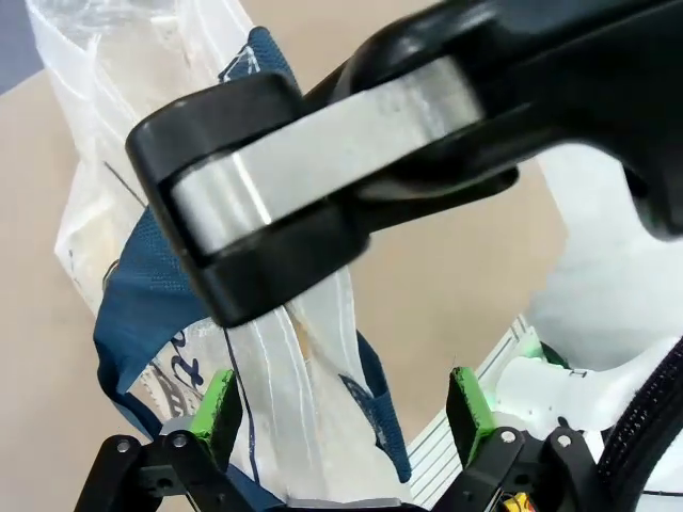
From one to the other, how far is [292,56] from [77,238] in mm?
324

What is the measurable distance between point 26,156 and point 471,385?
42.1cm

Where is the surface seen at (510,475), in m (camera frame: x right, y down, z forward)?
(0.042, 0.051, 0.084)

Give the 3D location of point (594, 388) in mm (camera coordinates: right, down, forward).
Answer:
(435, 200, 566)

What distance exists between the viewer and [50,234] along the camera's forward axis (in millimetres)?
288

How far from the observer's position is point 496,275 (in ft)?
1.83

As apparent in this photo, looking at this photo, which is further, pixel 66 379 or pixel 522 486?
pixel 66 379

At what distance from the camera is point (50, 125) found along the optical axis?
284mm

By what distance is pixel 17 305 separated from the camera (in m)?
0.27

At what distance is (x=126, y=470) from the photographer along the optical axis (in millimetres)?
81

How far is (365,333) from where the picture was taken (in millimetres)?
442

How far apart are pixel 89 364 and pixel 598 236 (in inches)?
37.12

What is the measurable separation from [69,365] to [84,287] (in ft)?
0.25

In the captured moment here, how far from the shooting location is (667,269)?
0.64 meters

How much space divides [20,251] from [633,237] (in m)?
1.02

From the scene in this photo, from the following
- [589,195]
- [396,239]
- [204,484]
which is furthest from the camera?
[589,195]

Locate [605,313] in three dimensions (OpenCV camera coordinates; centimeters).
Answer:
(67.9, 9.8, 86.0)

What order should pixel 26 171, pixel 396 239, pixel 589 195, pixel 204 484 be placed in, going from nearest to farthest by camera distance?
pixel 204 484
pixel 26 171
pixel 396 239
pixel 589 195

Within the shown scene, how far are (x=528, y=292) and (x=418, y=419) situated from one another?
29.1 centimetres

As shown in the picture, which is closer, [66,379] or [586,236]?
[66,379]

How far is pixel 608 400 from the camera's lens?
54.0 cm

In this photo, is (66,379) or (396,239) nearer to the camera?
(66,379)

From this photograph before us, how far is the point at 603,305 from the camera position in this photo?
0.85m
